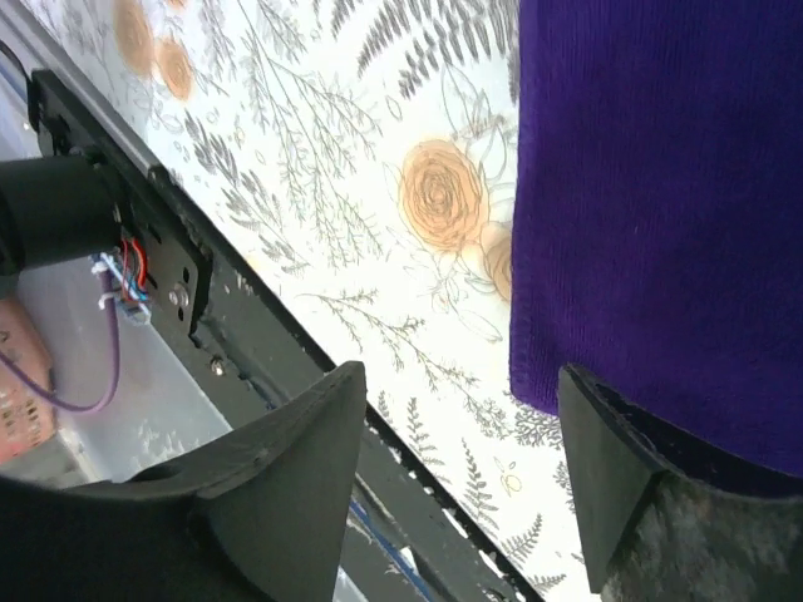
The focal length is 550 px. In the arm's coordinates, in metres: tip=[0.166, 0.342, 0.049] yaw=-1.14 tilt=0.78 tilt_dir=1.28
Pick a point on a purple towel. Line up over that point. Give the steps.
Purple towel: pixel (753, 212)
Going straight down, the gripper lands at: (529, 326)
Offset right in the picture ~ 0.057 m
Offset up in the picture ~ 0.044 m
Picture right, in the arm's axes = (cos(yaw), sin(yaw)) = (cos(-1.14), sin(-1.14)) = (0.418, -0.909)
Picture up, in the arm's axes = (-sin(yaw), cos(yaw)) = (0.909, 0.418)
Move = offset right * picture right + offset up * picture up = 0.057 * (0.418, -0.909) + 0.044 * (0.909, 0.418) = (0.064, -0.033) m
Target = tip + move = (0.166, 0.342) + (0.064, -0.033) = (0.230, 0.309) m
Length of the move = sqrt(0.064**2 + (-0.033)**2) = 0.072 m
Lined up already (within 0.02 m)? 0.072 >= 0.02, so no
